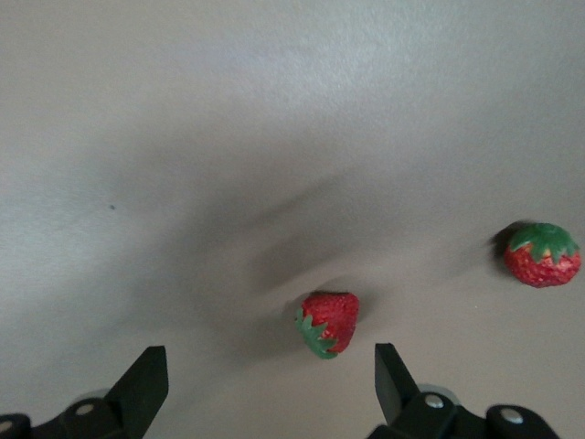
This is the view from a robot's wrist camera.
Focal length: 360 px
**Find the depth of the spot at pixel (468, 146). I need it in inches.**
Roughly 6.9in from the viewpoint.

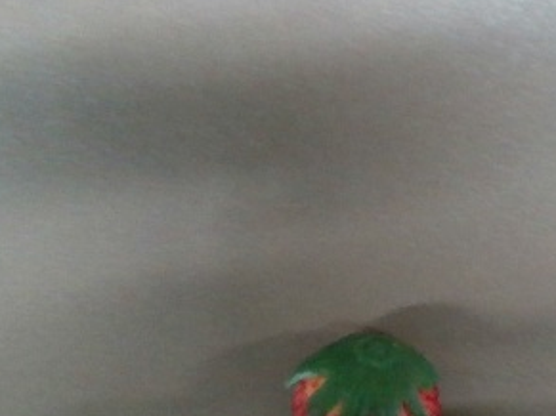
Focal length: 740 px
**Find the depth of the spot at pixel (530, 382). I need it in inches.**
Roughly 6.2in from the viewpoint.

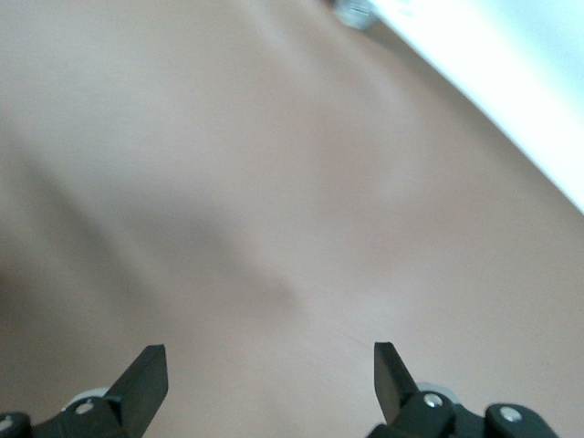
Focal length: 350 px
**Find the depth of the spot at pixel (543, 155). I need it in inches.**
Roughly 13.4in from the viewpoint.

